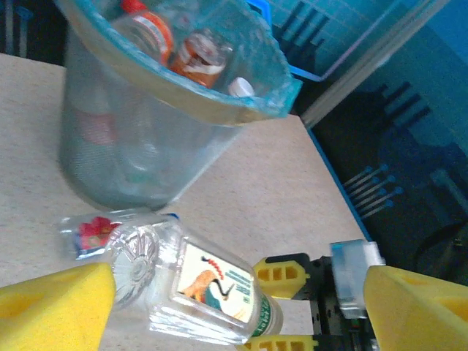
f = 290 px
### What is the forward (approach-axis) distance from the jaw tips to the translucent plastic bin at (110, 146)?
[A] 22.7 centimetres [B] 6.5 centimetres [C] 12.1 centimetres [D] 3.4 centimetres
A

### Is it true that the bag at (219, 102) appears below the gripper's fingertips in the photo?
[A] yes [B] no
B

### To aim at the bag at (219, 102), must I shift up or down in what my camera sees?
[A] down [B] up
B

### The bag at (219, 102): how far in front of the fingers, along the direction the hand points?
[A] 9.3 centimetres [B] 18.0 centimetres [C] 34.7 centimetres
B

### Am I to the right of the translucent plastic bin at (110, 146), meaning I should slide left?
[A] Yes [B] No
A

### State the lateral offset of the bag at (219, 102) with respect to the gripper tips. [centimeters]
left: 1.7 centimetres

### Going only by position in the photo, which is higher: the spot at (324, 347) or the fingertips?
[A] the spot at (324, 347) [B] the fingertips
B

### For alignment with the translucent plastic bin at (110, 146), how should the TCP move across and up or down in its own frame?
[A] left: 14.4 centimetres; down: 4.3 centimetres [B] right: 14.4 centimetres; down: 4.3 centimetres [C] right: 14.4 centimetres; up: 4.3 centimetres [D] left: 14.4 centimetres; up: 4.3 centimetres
A

